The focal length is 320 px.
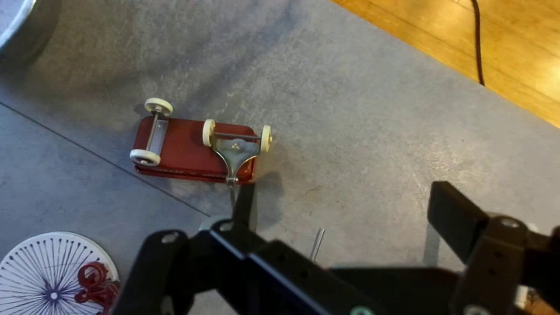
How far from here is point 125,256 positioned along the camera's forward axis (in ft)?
0.908

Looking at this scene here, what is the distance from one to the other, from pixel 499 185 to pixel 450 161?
48 mm

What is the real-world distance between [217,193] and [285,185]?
0.059 metres

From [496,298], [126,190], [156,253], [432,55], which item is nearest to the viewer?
[496,298]

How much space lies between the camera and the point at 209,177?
0.263 meters

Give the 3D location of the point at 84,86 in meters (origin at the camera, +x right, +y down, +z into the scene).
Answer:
(-0.172, -0.064, 0.281)

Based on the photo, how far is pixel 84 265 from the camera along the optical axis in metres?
0.261

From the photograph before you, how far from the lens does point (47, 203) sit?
10.85 inches

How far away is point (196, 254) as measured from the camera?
11.1cm

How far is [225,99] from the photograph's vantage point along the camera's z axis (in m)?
0.284

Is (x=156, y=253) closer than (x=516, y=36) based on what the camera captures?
Yes

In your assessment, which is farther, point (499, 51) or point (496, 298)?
point (499, 51)

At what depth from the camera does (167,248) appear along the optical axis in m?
0.103

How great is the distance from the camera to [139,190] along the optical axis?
0.279m

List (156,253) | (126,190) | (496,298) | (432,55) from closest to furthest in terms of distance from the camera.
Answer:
(496,298), (156,253), (126,190), (432,55)

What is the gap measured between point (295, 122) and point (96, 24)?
0.643 ft

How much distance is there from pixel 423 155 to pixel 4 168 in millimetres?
364

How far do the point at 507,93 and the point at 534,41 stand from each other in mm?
210

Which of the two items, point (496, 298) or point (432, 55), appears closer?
point (496, 298)

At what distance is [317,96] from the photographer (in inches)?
11.27

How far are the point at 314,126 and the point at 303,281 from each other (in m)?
0.213

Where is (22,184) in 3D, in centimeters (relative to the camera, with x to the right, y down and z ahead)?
(-22.2, 2.2, 27.5)

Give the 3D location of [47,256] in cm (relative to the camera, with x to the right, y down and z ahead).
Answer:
(-19.5, 8.0, 26.7)
